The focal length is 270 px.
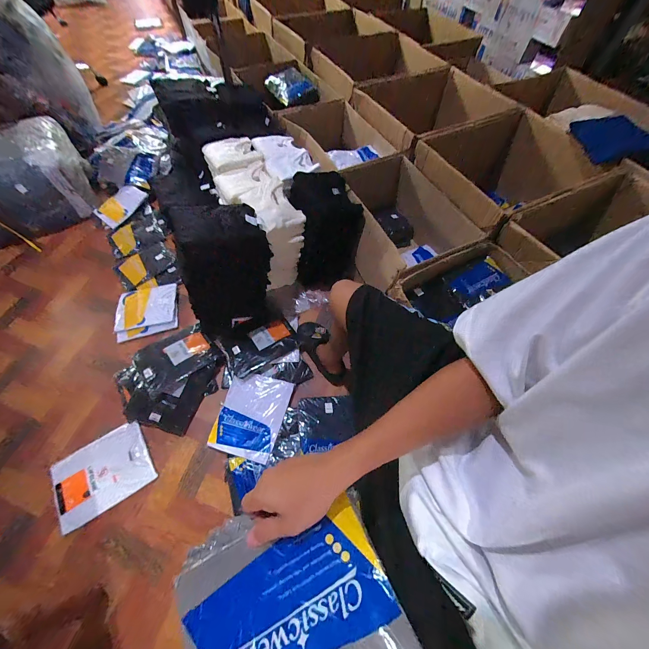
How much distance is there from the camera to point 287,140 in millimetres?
1287

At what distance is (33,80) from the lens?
4.802 ft

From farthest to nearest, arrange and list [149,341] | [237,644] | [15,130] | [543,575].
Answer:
[15,130]
[149,341]
[237,644]
[543,575]

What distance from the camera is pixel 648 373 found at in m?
0.173

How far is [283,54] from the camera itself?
1.747m

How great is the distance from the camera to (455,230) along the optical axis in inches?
49.17

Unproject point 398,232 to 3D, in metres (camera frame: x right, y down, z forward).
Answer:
(0.359, -0.442, 1.318)

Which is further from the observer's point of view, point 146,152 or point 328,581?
point 146,152

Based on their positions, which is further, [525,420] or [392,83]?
[392,83]

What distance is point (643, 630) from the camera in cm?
16.9

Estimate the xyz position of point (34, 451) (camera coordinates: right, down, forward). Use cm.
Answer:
(-98.6, 43.2, 92.8)

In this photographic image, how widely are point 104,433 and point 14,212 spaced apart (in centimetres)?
113.3

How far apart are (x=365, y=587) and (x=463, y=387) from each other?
0.234m

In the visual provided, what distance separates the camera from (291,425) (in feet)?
3.009

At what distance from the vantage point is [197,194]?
4.568 ft

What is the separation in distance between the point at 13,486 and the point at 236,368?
0.763 metres

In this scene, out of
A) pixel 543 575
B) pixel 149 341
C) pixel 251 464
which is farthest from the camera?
pixel 149 341

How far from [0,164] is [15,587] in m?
1.564

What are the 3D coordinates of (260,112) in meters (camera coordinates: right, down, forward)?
(-0.312, -1.030, 1.330)

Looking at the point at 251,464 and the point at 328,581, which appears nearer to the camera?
the point at 328,581

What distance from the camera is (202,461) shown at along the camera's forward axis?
2.875 ft

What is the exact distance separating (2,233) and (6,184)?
21.6 centimetres

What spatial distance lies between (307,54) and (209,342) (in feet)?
5.862
